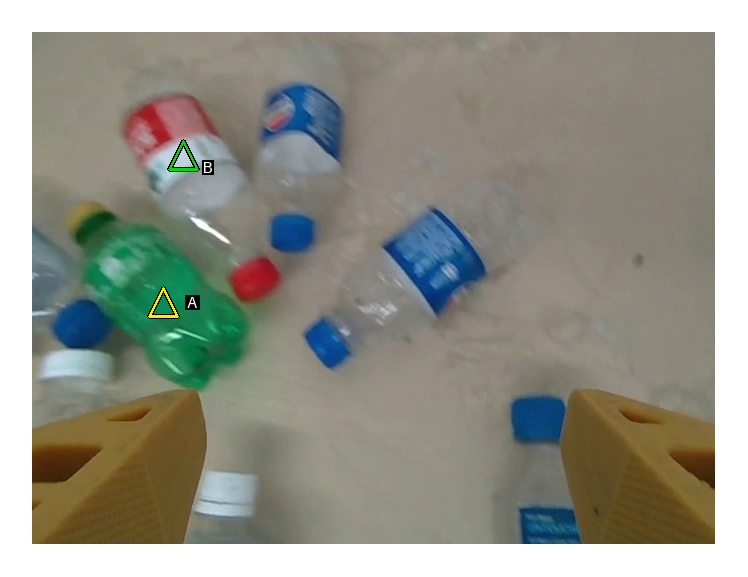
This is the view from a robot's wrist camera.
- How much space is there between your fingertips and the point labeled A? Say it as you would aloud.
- Twenty-six centimetres
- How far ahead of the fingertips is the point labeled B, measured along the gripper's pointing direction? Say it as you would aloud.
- Twenty-six centimetres
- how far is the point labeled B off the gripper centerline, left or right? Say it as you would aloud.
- Left fourteen centimetres
